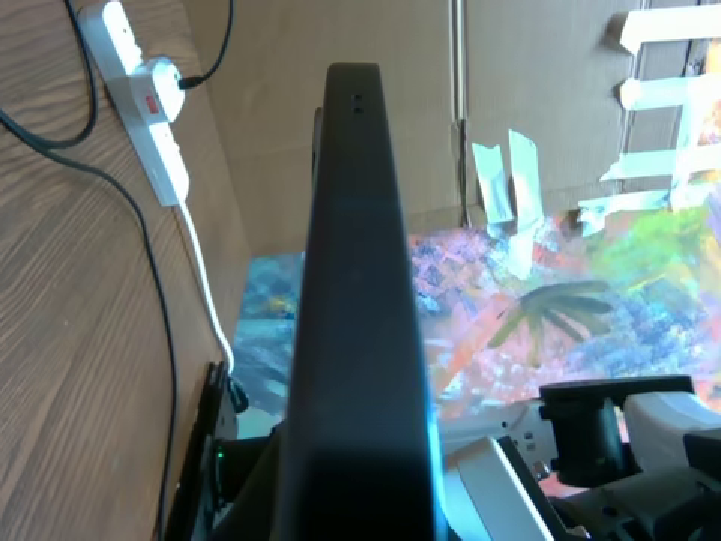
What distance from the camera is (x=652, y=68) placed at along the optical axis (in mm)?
904

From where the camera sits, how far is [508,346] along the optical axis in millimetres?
1213

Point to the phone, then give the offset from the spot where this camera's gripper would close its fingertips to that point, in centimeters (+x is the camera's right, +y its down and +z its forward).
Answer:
(355, 301), offset (0.9, -3.0, -2.9)

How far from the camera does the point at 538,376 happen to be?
4.164 ft

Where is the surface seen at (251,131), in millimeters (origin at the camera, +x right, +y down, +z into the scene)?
(-198, -251, 869)

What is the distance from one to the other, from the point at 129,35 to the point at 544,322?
104.1cm

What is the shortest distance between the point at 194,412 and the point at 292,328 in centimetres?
57.2

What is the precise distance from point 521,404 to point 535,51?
2.160ft

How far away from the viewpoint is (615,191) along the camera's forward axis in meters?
1.02

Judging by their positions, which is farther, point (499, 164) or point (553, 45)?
point (499, 164)

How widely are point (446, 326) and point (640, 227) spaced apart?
45.3cm

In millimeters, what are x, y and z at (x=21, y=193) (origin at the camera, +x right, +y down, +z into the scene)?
(-217, -50, 293)

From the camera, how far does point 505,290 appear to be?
1.12 metres

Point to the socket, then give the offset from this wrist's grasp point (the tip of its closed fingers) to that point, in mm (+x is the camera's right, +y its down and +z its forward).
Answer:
[144, 98], offset (-192, -195, 343)

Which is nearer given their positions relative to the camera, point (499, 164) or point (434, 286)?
point (499, 164)

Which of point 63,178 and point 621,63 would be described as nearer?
point 63,178

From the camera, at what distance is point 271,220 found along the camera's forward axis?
960mm

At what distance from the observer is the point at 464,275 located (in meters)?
1.09

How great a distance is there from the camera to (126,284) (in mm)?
420
